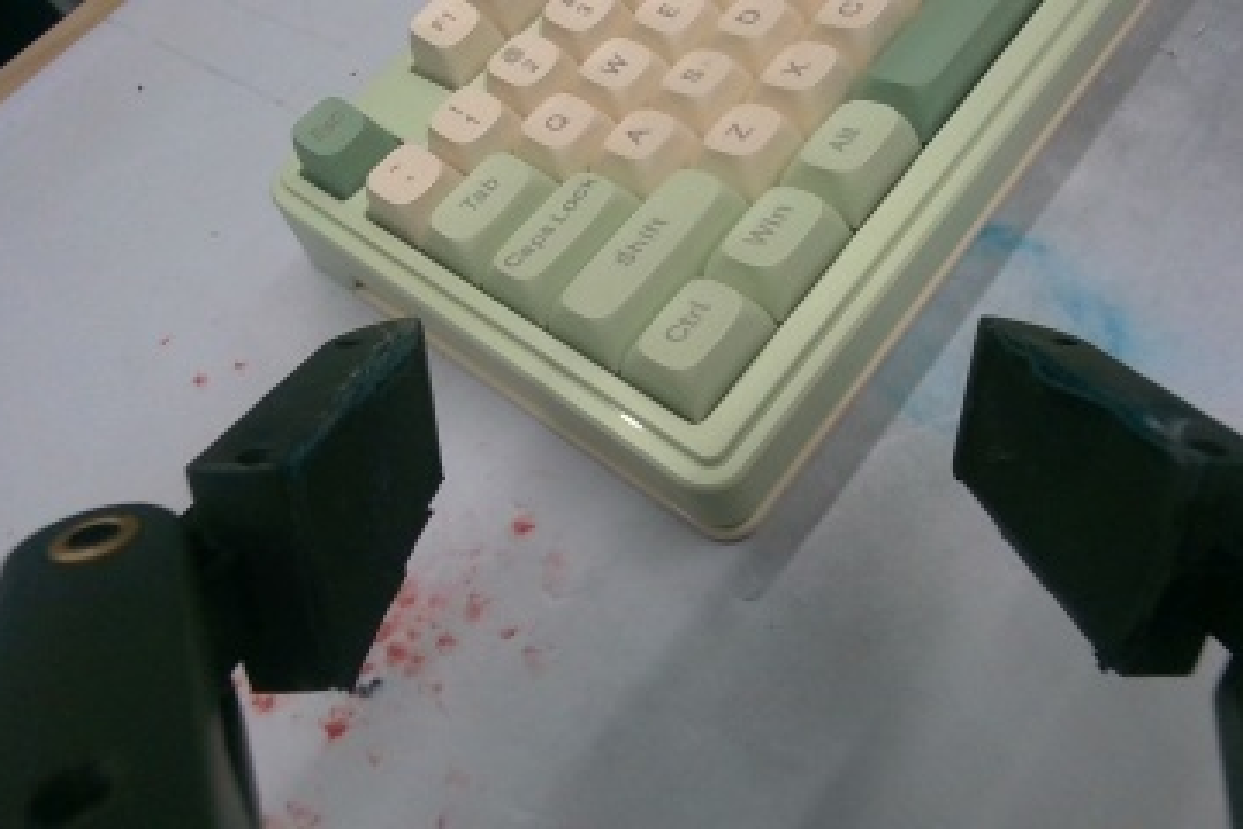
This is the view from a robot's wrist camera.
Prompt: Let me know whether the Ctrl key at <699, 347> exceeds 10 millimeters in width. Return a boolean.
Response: true

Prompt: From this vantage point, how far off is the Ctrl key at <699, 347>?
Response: 123 millimeters

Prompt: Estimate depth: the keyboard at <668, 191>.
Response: 141 millimeters

